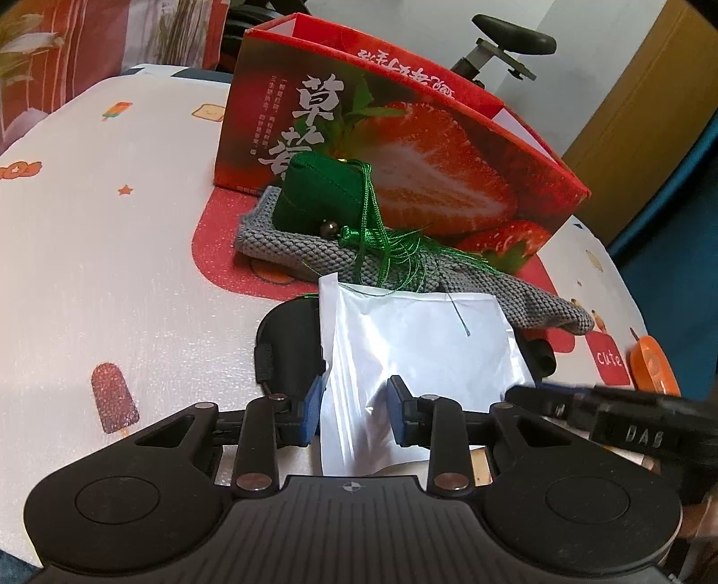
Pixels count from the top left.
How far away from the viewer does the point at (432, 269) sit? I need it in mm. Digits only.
235
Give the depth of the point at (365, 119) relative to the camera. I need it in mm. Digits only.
198
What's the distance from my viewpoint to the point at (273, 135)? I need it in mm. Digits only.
206
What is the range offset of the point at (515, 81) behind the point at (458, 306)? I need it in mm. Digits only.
678
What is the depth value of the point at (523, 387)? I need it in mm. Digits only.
169
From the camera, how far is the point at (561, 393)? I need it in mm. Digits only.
161
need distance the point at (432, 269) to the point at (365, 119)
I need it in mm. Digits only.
114
